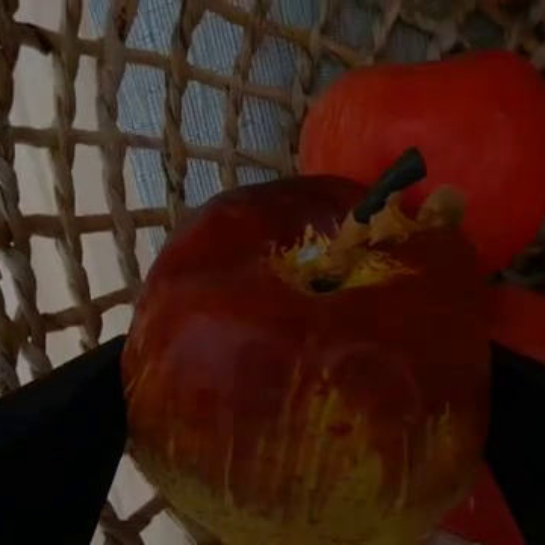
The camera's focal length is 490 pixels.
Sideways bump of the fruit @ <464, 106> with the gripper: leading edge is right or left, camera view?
right
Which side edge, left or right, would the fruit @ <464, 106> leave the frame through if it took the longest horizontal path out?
left
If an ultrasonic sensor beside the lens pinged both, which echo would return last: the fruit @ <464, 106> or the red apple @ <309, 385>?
the fruit
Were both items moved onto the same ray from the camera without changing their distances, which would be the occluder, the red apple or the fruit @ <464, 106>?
the red apple
